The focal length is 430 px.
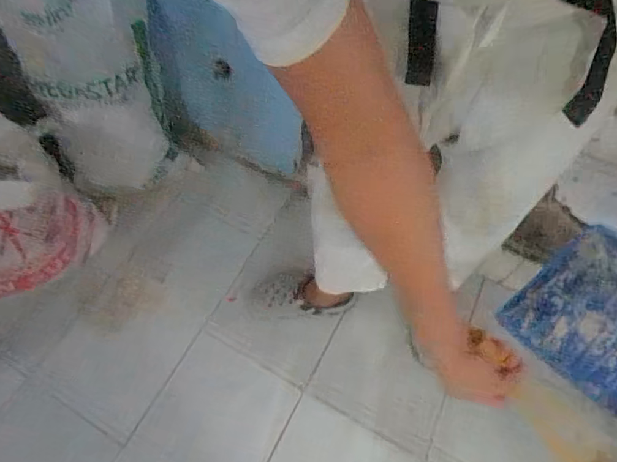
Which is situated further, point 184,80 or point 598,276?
point 184,80

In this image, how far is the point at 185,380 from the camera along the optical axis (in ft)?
3.360

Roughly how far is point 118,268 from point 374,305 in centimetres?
65.9

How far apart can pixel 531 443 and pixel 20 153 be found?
1.258 metres

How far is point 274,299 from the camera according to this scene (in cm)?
110.4

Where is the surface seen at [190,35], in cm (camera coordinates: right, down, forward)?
(-28.4, -47.0, 101.7)

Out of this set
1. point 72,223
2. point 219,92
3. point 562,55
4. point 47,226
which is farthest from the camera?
point 219,92

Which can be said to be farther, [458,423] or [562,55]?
[458,423]

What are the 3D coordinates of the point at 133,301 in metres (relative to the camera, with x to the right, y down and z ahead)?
(-0.444, 0.178, 1.102)

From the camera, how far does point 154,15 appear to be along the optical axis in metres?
0.929

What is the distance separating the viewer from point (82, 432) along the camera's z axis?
1135 millimetres

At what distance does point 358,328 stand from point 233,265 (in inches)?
15.09

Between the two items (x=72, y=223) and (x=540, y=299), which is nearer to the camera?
(x=540, y=299)

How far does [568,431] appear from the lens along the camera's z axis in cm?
101.0

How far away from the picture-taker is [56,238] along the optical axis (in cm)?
96.0

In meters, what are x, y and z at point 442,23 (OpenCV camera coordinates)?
(0.142, -0.221, 0.452)

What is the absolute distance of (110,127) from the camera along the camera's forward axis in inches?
40.66

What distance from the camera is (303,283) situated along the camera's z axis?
3.435 ft

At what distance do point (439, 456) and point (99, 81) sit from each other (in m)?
1.103

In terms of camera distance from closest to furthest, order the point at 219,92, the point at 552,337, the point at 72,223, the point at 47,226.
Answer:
the point at 552,337 → the point at 47,226 → the point at 72,223 → the point at 219,92

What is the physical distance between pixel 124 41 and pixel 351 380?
0.925 meters

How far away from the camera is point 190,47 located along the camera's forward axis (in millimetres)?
1034

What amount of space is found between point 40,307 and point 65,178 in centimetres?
30.4
